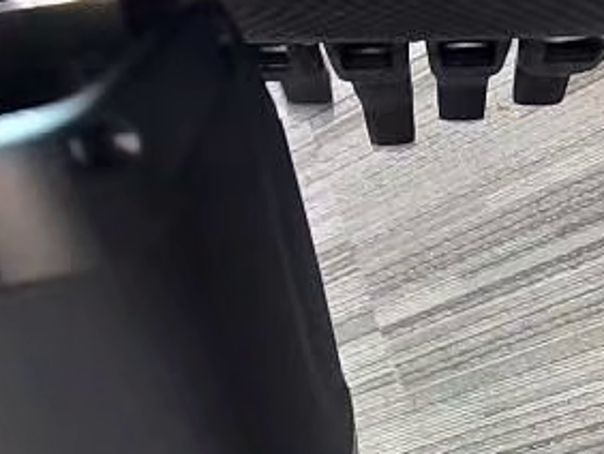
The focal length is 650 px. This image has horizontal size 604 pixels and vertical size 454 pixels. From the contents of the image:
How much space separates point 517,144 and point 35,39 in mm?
604

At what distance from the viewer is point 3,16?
5.0cm

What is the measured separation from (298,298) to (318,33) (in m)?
0.030

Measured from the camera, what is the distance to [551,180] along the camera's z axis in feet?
1.926

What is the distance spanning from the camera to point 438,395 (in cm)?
63.1

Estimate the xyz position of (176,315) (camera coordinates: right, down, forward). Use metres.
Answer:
(-0.009, 0.007, 0.052)

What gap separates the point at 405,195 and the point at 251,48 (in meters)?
0.601

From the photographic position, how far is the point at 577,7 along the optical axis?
0.221 ft

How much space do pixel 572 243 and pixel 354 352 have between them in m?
0.251

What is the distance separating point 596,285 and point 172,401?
1.901 feet

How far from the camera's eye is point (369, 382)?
66.9 cm

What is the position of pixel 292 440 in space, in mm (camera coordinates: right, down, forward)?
(-1, 21, 65)

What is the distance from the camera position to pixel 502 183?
611mm

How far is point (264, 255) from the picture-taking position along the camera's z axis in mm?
61

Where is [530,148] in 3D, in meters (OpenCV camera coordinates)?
(0.220, -0.075, 0.599)

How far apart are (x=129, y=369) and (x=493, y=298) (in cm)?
59.5

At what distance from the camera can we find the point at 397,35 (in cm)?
7.7

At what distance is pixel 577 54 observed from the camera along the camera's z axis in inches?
3.79
